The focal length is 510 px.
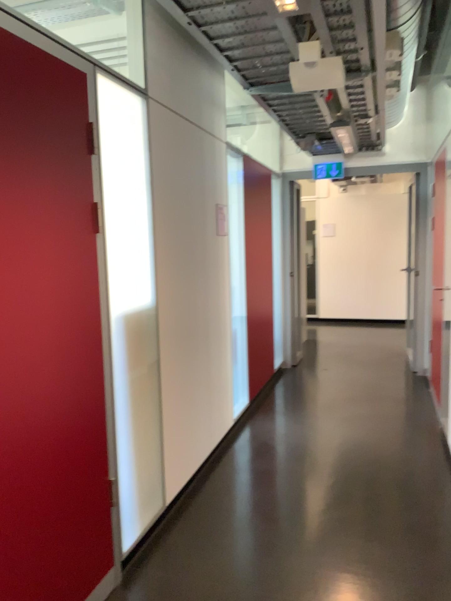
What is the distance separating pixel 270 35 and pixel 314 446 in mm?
2579

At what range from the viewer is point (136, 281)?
7.69ft

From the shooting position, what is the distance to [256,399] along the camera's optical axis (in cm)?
459

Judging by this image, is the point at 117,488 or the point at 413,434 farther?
the point at 413,434

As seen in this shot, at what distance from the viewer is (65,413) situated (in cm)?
181

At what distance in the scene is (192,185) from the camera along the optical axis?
2994 millimetres

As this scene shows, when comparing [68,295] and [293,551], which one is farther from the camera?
[293,551]

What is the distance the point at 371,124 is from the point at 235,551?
3.16 meters

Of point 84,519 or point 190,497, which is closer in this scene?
point 84,519

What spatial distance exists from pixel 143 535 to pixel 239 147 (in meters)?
3.12

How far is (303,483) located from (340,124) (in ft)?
8.41

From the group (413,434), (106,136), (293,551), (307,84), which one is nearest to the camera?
(106,136)

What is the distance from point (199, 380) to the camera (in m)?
3.14

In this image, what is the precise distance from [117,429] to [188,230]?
1.25 meters

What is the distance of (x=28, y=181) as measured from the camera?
1.60 metres

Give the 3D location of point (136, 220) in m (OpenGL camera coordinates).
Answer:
(-0.42, 0.36, -2.34)

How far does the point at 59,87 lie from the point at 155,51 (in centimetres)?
92

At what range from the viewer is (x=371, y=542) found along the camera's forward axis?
94.6 inches

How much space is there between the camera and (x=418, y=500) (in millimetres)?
2783

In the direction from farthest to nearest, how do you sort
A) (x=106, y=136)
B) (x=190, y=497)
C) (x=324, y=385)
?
(x=324, y=385), (x=190, y=497), (x=106, y=136)

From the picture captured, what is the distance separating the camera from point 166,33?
8.63 ft

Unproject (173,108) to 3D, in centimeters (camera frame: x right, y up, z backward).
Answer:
(-28, 103, -271)

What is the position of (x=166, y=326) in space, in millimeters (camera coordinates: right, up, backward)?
(-315, -146, -2666)
